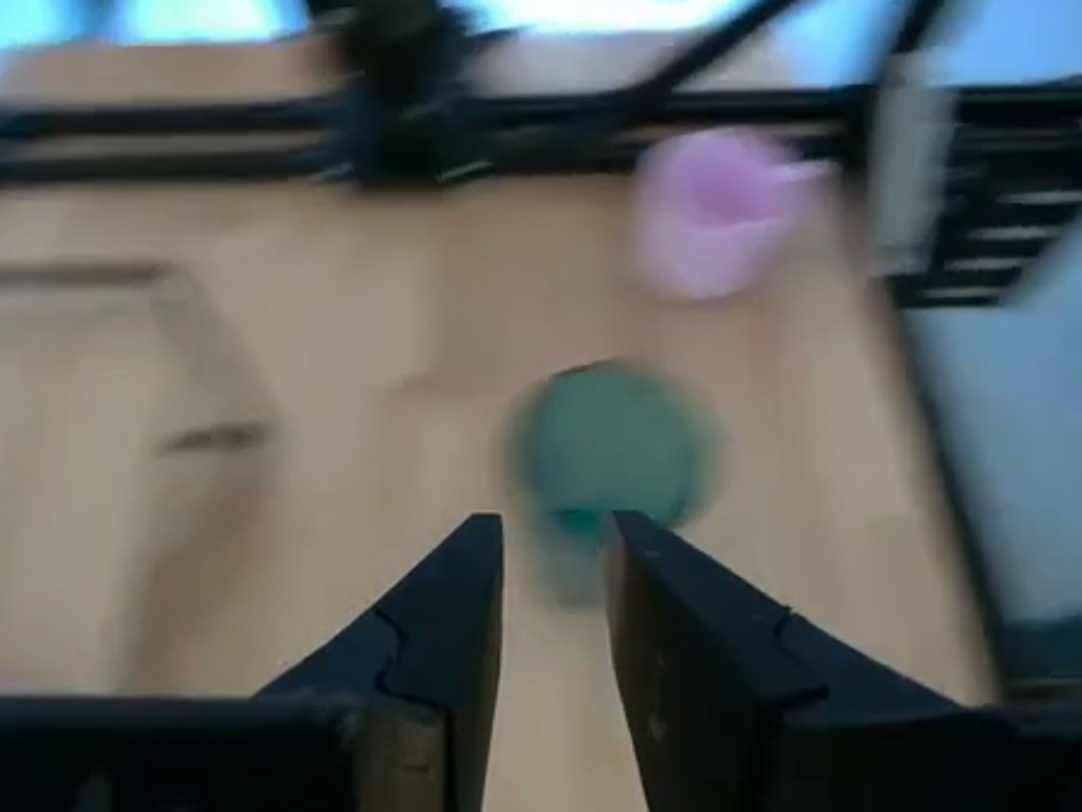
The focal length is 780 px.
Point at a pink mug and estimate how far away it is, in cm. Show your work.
Position in the image: (718, 177)
Endpoints: (725, 129), (725, 296)
Size in pixels = 296 − 129 = 167 px
True size ≈ 11.4 cm
Depth = focal length × true size ÷ size in pixels = 780 × 11.4 ÷ 167 = 53.2 cm
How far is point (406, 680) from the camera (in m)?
0.06
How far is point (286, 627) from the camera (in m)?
0.48
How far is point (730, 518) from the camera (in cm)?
49.8
